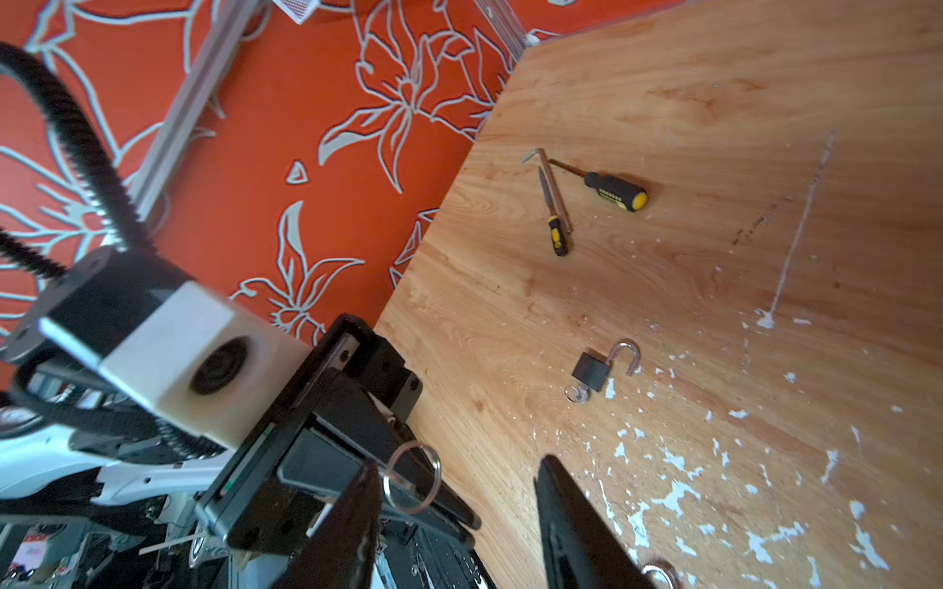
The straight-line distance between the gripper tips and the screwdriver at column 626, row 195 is 38 cm.
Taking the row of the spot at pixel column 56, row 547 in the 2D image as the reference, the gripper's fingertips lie above it.
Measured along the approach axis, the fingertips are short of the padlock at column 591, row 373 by 21 cm.
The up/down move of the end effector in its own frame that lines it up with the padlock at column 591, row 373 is 15 cm down.
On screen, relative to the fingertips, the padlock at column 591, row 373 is higher.
